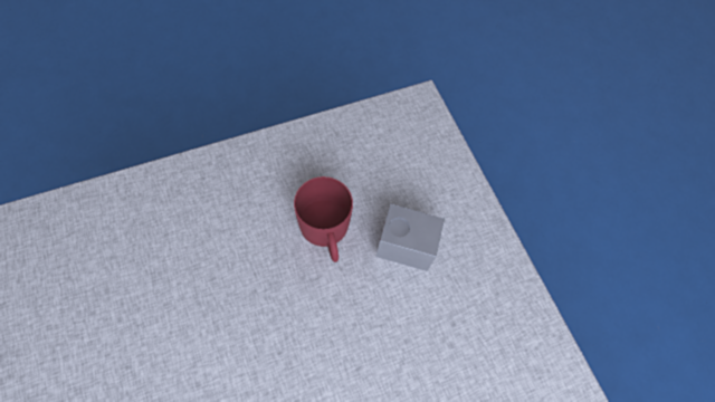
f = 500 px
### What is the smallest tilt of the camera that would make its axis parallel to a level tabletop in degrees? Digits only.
65

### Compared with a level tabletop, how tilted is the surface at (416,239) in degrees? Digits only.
0

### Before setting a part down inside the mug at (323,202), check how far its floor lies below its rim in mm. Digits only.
68

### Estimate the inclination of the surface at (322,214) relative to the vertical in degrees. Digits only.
90

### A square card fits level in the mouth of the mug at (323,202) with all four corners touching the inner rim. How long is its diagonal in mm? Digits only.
77

